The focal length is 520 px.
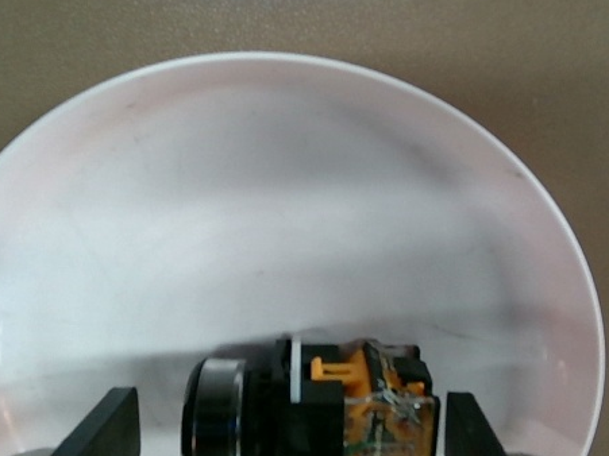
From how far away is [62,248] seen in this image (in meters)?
0.153

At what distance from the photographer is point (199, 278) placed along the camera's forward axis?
0.156 meters

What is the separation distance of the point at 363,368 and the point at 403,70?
8.2 centimetres

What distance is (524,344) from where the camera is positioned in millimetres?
152

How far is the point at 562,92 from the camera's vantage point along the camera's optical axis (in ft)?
0.444

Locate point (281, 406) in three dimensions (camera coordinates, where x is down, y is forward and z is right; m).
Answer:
(0.046, 0.135, -0.006)

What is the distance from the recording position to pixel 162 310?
0.159m

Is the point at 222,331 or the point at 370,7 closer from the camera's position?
the point at 370,7

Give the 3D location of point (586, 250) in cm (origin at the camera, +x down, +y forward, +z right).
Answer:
(0.7, 14.8, 8.2)

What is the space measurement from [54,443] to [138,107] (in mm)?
112

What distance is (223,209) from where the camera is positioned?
0.149 meters

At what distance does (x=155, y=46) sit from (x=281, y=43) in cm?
3.3

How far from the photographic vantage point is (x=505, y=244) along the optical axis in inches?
5.61

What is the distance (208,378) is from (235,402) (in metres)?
0.010

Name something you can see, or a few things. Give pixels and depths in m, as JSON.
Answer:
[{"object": "orange switch", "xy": [307, 417], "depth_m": 0.134}]

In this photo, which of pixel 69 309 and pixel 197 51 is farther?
pixel 69 309

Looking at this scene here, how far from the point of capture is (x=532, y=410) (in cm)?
15.5
